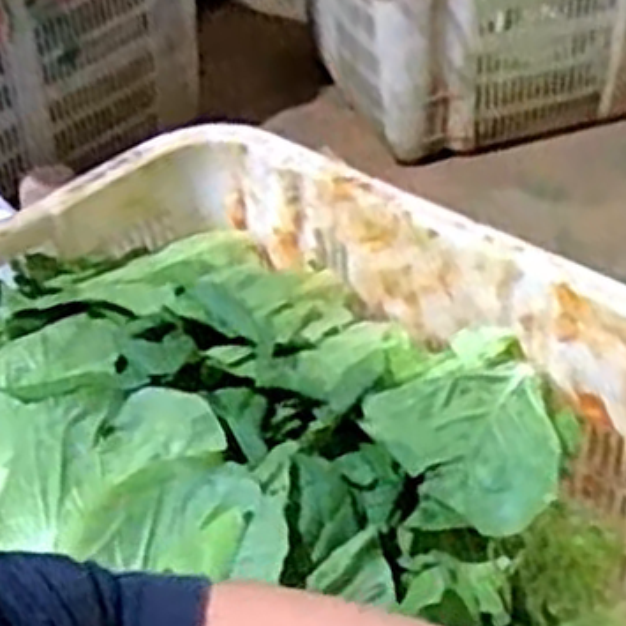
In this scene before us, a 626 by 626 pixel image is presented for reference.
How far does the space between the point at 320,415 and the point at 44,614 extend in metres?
0.45

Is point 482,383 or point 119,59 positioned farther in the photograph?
point 119,59

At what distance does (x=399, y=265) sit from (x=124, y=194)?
0.23m

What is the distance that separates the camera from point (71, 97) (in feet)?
5.18

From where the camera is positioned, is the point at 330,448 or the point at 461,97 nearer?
the point at 330,448

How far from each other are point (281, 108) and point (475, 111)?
0.34m

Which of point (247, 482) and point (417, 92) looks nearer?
point (247, 482)

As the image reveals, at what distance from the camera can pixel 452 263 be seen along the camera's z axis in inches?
36.32

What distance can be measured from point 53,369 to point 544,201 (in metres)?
0.89

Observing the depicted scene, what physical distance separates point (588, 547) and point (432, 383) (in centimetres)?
20.2

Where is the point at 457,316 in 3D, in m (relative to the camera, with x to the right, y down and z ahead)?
(0.105, 0.004, 0.928)

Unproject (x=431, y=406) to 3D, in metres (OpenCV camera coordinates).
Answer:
(0.071, 0.057, 0.760)

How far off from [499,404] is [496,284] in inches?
5.86

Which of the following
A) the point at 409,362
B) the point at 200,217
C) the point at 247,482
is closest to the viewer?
the point at 247,482

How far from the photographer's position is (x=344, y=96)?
1809mm

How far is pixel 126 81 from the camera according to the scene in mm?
1594

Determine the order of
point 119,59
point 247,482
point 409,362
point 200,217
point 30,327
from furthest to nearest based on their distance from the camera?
1. point 119,59
2. point 200,217
3. point 30,327
4. point 409,362
5. point 247,482

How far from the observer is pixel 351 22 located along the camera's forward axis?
1.57 meters

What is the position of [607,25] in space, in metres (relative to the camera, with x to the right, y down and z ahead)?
(0.360, -0.350, 1.613)

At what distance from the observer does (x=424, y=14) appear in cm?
156.4

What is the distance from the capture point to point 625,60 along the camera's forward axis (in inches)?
65.12

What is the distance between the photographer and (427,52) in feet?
5.20

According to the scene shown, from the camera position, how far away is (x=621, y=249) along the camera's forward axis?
150.1 centimetres
